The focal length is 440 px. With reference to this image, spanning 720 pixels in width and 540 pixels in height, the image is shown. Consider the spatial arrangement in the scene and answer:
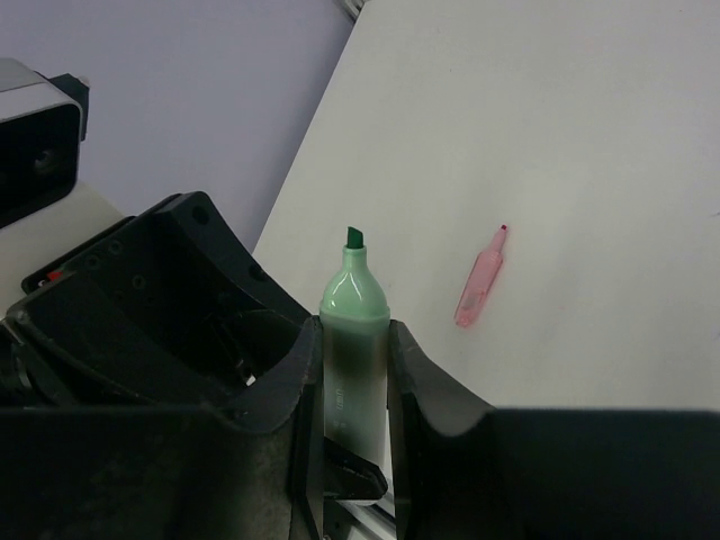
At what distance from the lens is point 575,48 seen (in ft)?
1.631

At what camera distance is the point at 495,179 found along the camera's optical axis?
50.4 centimetres

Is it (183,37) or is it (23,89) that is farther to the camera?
(183,37)

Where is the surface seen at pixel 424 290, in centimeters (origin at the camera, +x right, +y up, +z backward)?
(6.9, -1.8, -50.9)

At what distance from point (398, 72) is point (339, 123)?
0.405ft

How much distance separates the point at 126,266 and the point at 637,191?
0.425 m

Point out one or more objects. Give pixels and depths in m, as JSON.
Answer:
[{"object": "uncapped pink highlighter", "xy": [480, 290], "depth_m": 0.458}, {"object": "green highlighter", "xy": [354, 295], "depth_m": 0.132}]

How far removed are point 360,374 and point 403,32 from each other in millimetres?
711

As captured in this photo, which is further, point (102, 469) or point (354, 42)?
point (354, 42)

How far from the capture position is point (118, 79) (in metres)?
0.586

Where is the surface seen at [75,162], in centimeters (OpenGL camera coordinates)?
(-9.8, 3.8, -14.9)

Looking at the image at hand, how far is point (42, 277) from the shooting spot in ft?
0.476

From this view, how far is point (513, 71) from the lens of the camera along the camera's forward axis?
1.774 feet

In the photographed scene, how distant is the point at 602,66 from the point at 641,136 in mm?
105

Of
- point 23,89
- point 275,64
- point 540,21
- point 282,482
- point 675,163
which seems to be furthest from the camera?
point 275,64

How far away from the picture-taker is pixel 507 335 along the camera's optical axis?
1.417ft

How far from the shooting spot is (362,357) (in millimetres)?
138

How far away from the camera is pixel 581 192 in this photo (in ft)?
1.433
